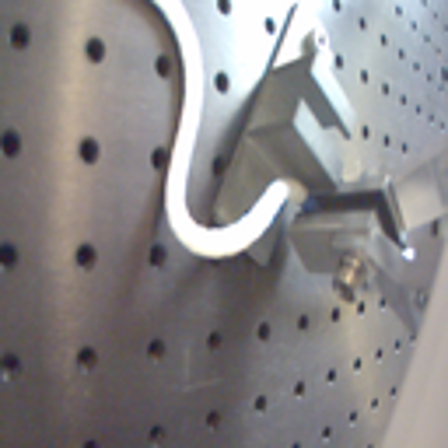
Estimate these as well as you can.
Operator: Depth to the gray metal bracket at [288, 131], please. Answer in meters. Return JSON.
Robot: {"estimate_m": 0.125}
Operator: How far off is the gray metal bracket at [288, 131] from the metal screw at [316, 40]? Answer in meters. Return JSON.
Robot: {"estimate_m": 0.056}
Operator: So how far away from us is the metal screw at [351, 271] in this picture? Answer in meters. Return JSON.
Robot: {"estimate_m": 0.104}
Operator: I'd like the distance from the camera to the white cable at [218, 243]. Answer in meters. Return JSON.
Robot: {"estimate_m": 0.120}
